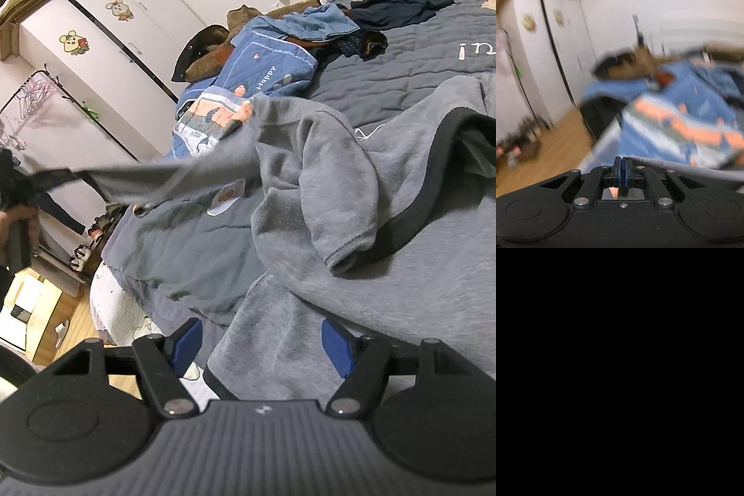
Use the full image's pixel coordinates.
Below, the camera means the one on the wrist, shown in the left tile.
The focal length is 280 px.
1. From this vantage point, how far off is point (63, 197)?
It's about 75.8 inches away.
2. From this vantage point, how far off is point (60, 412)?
It's about 1.7 inches away.
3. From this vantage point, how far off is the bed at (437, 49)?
It's about 12.6 inches away.
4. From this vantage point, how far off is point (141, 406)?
It's about 2.1 inches away.
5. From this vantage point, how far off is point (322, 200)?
It's about 8.5 inches away.
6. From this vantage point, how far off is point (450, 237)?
It's about 7.0 inches away.
